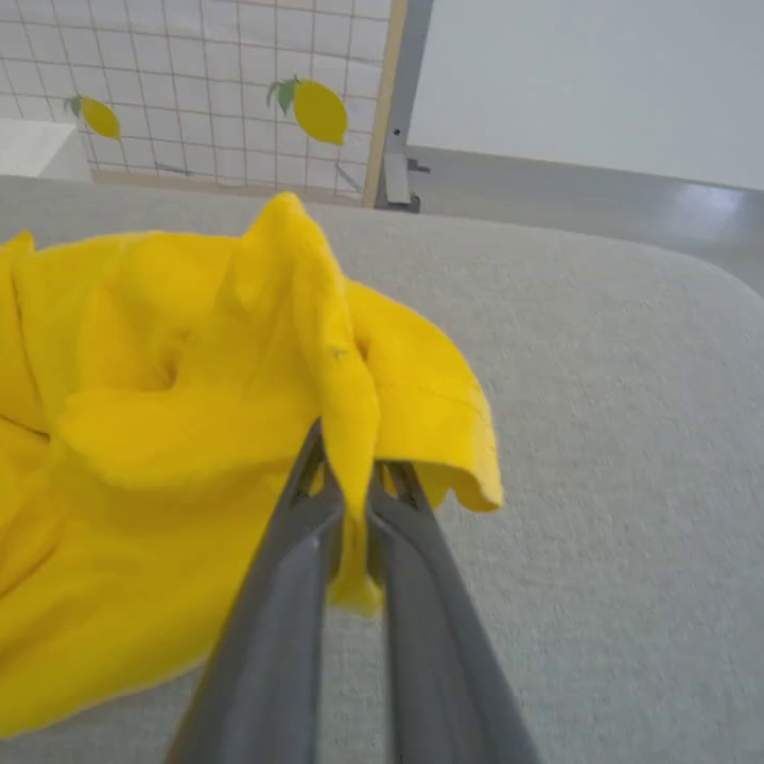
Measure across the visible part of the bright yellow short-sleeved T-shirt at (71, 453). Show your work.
True span ~ 16.5 cm
Opposite edges: (63, 245), (82, 709)
Span in the image = sqrt((82 - 63)**2 + (709 - 245)**2) = 464 px
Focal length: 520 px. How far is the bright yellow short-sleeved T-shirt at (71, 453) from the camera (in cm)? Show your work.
Distance from the camera = focal length * true span / span in the image = 520 * 16.5 / 464 = 18.5 cm
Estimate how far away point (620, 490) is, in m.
0.24
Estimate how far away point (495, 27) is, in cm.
79.0
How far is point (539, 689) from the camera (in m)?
0.18
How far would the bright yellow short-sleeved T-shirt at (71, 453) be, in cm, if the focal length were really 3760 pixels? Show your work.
Distance from the camera = focal length * true span / span in the image = 3760 * 16.5 / 464 = 133.7 cm
